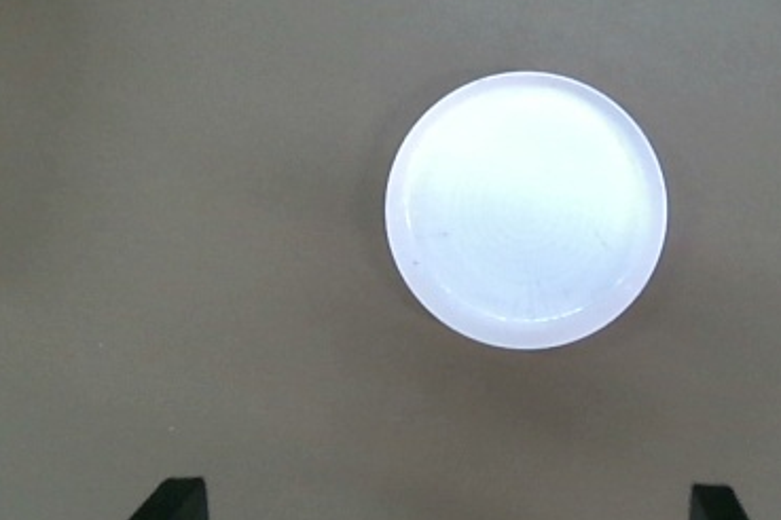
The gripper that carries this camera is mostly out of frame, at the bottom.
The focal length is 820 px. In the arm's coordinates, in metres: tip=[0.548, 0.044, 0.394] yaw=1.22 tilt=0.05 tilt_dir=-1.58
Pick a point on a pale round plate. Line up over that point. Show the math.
Pale round plate: pixel (523, 210)
Going straight down, the gripper lands at: (517, 217)
Offset right in the picture ≈ 0.005 m
Offset up in the picture ≈ 0.004 m
Picture right, in the arm's axes = (cos(yaw), sin(yaw)) = (cos(1.22), sin(1.22)) = (0.344, 0.939)
Picture up, in the arm's axes = (-sin(yaw), cos(yaw)) = (-0.939, 0.344)
Move = offset right * picture right + offset up * picture up = 0.005 * (0.344, 0.939) + 0.004 * (-0.939, 0.344) = (-0.002, 0.006) m
Target = tip + move = (0.548, 0.044) + (-0.002, 0.006) = (0.546, 0.050) m
Distance to move = sqrt((-0.002)^2 + 0.006^2) = 0.006 m
Lined up already (within 0.02 m)? 0.006 < 0.02, so yes
